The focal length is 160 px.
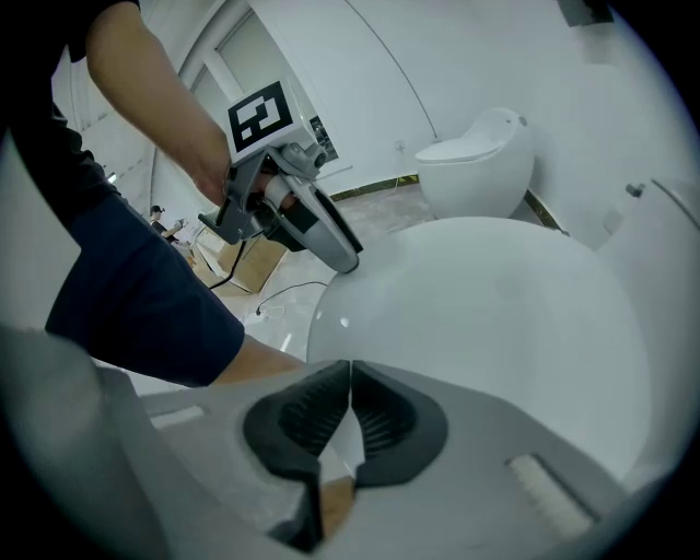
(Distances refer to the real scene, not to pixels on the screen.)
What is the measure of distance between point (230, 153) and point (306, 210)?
0.269 ft

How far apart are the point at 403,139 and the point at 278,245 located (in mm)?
1567

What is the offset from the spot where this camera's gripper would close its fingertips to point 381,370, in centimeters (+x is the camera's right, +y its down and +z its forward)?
(2.3, -0.2, -2.3)

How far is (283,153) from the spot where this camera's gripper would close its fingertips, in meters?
0.169

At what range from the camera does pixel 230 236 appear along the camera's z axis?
6.03 inches

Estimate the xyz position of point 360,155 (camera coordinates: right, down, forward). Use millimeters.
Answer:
(93, -1280, 1485)

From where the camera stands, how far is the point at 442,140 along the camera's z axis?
1100mm

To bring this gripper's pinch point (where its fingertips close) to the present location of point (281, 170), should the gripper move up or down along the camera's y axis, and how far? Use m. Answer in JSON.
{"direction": "up", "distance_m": 0.143}

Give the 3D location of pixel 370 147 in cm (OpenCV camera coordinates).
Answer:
(18.6, -131.1, 138.3)

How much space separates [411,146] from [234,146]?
1.745 meters

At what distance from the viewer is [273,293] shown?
124.6cm

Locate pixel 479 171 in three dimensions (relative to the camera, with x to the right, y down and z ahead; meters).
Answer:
(0.605, -0.509, 0.580)

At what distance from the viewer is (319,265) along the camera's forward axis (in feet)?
4.061

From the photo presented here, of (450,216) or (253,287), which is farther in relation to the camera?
(253,287)

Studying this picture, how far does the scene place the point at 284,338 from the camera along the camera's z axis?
36.19 inches

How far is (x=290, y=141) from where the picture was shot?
0.115 m

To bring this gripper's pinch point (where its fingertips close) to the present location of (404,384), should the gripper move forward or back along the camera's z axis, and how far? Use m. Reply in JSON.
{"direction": "back", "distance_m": 0.040}

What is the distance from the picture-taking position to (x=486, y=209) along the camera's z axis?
0.726 meters

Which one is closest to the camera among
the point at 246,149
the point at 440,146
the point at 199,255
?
the point at 246,149

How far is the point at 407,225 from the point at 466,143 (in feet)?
2.097

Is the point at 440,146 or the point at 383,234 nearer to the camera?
the point at 440,146

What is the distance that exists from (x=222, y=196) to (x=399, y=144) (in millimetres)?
1743

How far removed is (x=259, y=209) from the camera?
0.149m

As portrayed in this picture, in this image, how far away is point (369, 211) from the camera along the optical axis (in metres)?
1.478

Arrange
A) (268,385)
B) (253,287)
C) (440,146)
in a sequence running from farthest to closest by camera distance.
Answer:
(253,287)
(440,146)
(268,385)

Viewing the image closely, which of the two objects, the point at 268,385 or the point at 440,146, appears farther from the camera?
the point at 440,146

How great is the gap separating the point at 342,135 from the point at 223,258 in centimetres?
159.1
